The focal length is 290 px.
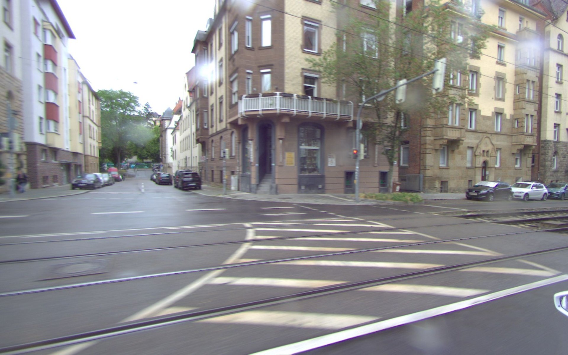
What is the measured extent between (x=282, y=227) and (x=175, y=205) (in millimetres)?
6349

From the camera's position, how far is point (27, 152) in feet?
84.0

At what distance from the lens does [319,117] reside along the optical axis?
19736 mm

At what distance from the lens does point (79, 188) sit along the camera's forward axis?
19.8 meters

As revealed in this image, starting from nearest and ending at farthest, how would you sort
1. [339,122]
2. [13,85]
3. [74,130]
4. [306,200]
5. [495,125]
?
[306,200] < [339,122] < [13,85] < [495,125] < [74,130]

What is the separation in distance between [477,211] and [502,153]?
22309mm

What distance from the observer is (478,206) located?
13.9 metres

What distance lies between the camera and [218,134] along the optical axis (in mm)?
27437

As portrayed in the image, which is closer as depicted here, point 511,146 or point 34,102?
point 34,102

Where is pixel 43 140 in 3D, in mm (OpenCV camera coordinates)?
(-23863, -3641, 28632)

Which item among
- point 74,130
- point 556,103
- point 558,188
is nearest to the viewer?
point 558,188

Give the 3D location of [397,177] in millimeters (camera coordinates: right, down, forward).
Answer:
(10390, -230, 27177)

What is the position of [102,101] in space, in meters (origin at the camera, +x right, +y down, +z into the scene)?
(-46.67, -19.03, 74.14)

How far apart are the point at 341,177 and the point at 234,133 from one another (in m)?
8.81

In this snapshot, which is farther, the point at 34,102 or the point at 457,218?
the point at 34,102

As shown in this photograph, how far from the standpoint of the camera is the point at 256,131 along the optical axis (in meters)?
18.8

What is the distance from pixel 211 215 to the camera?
964 centimetres

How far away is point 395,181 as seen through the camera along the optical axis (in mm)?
22552

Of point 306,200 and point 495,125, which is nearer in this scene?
point 306,200

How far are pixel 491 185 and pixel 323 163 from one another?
12.5m

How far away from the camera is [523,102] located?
2965 cm

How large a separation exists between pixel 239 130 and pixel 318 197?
846cm

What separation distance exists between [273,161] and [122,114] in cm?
6964
